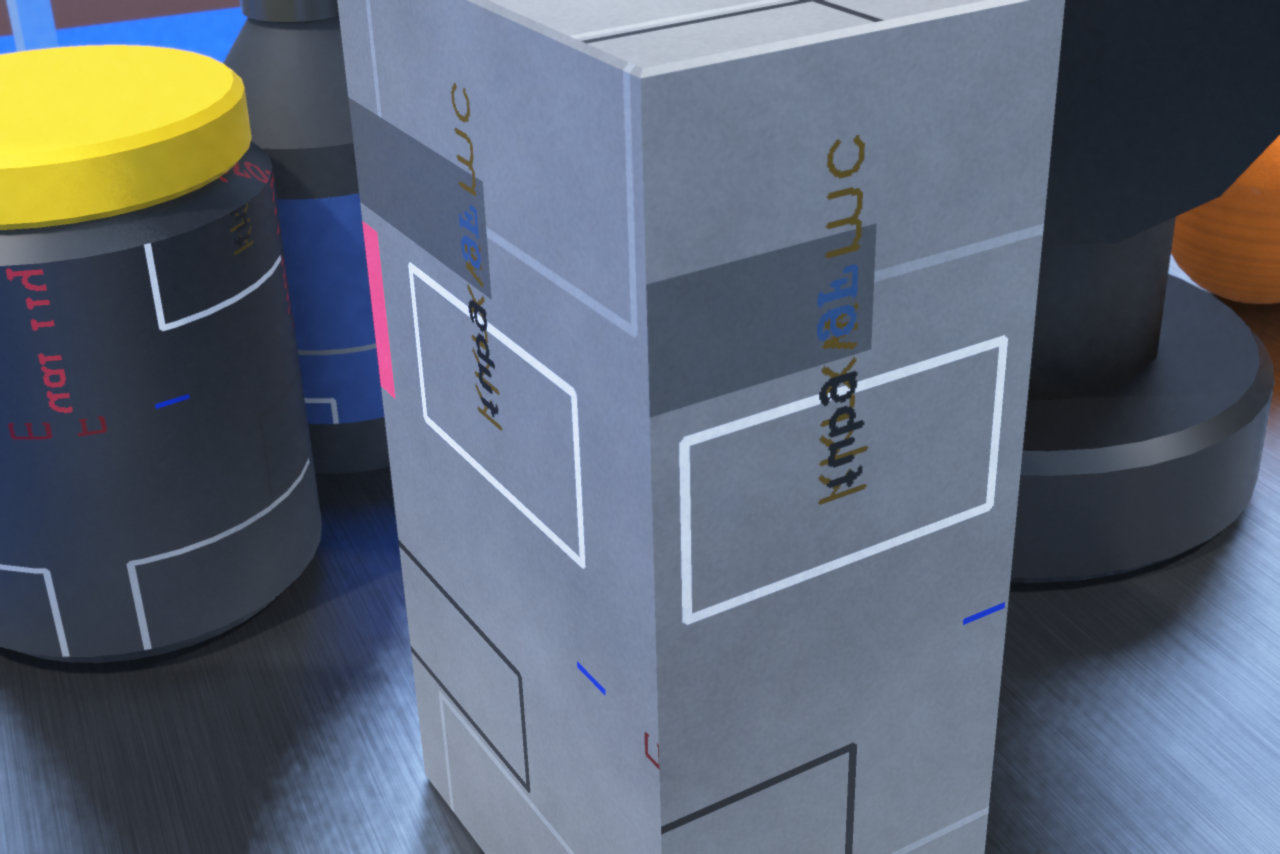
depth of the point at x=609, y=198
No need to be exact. roughly 20 cm
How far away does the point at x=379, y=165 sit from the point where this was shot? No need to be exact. roughly 26 cm
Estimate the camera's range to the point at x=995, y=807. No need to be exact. roughly 32 cm
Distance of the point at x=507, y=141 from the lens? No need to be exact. roughly 22 cm
